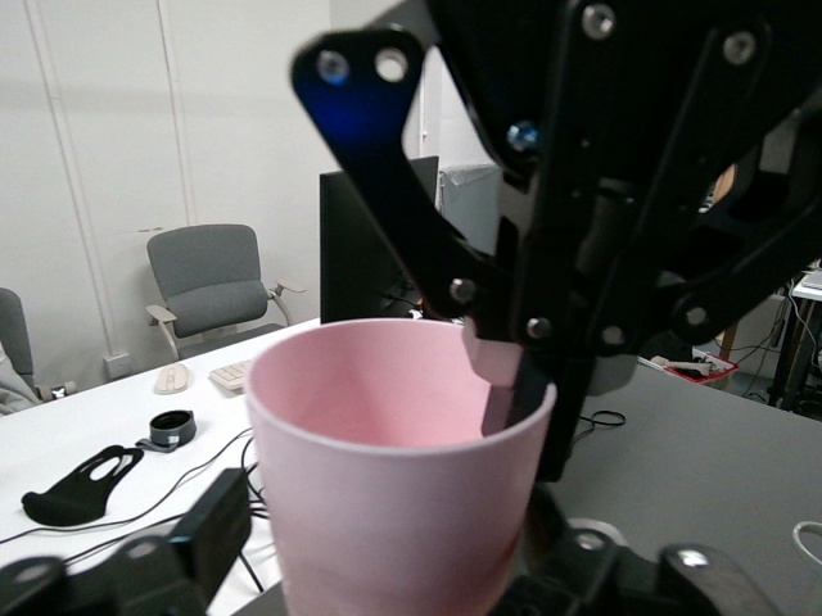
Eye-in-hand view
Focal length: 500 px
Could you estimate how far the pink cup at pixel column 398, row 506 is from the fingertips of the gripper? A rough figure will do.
The gap is 8 cm.

